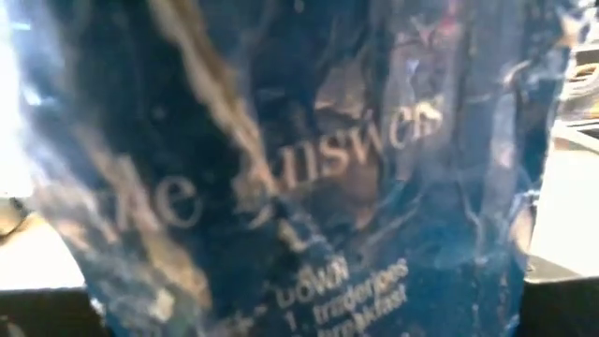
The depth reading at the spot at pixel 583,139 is 27.9 centimetres.
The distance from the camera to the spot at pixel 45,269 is 21.9 centimetres.
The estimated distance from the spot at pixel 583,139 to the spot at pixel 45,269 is 46.3 centimetres.
